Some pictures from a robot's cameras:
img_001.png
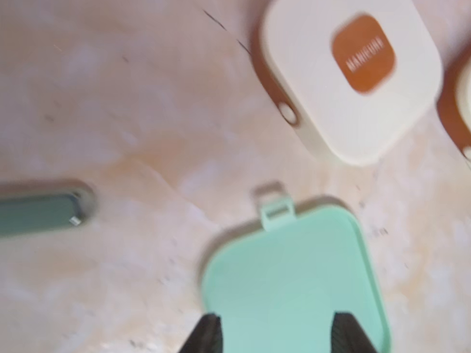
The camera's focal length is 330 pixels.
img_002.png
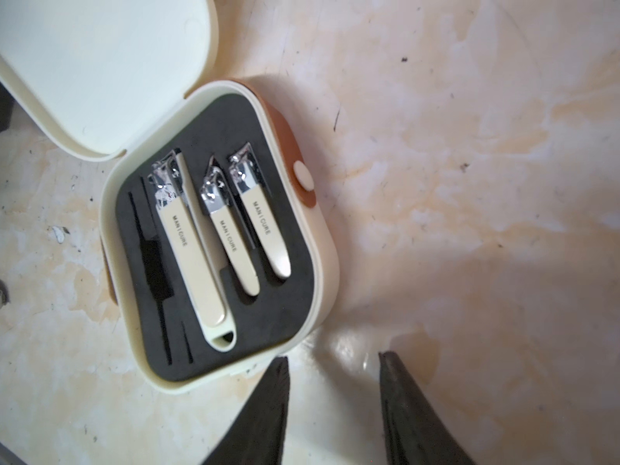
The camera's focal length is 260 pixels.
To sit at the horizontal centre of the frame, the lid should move right.
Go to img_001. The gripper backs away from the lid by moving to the left.
